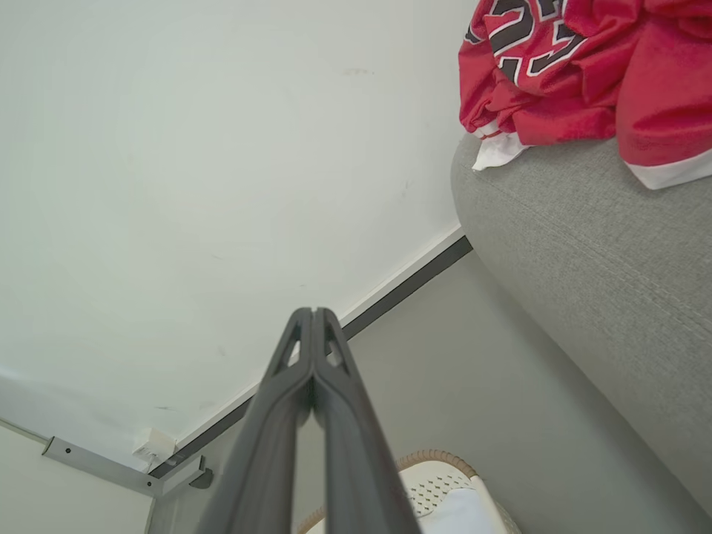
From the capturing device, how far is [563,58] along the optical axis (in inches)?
10.21

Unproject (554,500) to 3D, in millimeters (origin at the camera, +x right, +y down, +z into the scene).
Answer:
(244, 286, 442)

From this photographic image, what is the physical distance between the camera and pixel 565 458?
1.521ft

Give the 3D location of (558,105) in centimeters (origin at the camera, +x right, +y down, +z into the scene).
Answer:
(14.5, -11.5, 28.2)

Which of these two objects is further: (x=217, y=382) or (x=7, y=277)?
(x=217, y=382)

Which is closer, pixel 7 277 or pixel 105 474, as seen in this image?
pixel 7 277

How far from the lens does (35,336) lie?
0.756m

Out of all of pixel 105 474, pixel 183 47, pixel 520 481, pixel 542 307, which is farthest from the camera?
pixel 105 474

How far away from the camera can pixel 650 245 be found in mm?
223

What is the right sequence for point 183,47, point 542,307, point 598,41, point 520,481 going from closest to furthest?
point 598,41 < point 542,307 < point 520,481 < point 183,47

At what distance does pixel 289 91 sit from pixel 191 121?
0.564 ft

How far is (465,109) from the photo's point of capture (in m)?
0.360

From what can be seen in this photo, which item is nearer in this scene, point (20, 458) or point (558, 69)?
point (558, 69)

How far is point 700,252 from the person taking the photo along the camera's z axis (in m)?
0.198

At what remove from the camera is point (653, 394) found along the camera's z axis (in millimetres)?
224

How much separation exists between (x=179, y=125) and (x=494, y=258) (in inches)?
21.22

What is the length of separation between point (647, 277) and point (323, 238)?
0.589 metres

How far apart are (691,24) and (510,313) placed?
501 mm

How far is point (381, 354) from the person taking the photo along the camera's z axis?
79.8 centimetres

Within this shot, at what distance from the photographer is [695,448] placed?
0.203 metres

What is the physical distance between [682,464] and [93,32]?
823 millimetres

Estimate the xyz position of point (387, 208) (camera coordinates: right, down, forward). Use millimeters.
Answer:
(60, -116, 746)

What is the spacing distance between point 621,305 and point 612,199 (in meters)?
0.069
